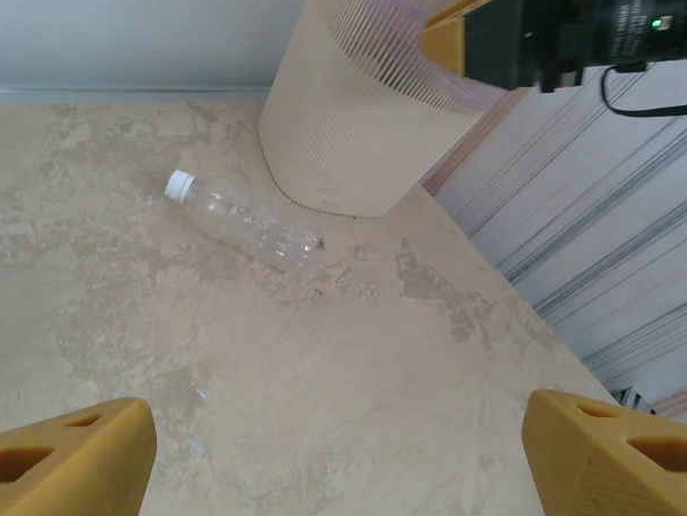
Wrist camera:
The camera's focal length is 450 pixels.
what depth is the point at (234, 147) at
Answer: 593 millimetres
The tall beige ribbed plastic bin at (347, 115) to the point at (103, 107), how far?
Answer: 289 millimetres
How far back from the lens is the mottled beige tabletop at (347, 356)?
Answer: 474 millimetres
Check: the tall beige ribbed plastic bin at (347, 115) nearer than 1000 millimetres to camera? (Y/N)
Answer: Y
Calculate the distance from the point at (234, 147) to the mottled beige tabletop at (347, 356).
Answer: 316 millimetres
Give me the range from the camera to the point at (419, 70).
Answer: 442 millimetres
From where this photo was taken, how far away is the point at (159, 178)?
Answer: 490 millimetres
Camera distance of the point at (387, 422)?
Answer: 448 millimetres
